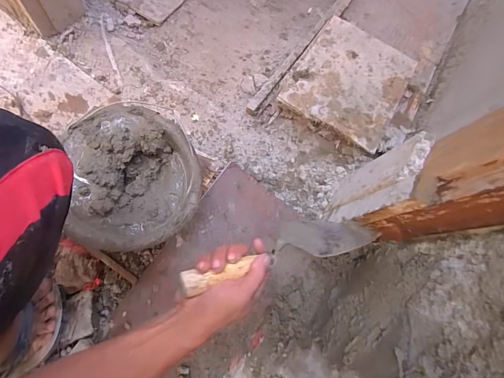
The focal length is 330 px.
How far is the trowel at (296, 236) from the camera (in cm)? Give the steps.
Opposite edges: (180, 282), (369, 228)
Actual size ≈ 26.9 cm
Apparent size = √((369 − 180)² + (282 − 228)²) = 197 px
Distance = focal length × actual size / apparent size = 330 × 26.9 / 197 = 45.1 cm
